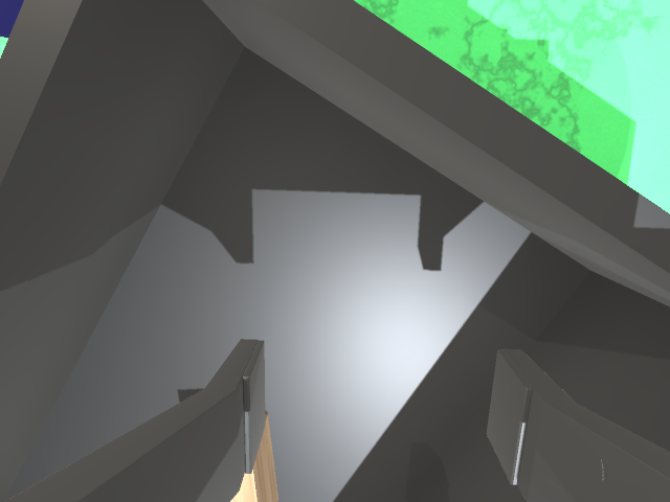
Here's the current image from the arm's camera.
Of pixel (137, 224) and pixel (291, 365), the one in front from the camera's view is pixel (137, 224).
Pixel (278, 147) lies at roughly 0.150 m from the camera.
Checking pixel (85, 24) against the bin at (303, 246), the farther from the camera turns out to be the bin at (303, 246).
From the lens, pixel (48, 185) is about 0.087 m away.
The z-distance from the camera to pixel (622, 312) is 0.132 m.
The depth of pixel (596, 43) is 0.143 m.
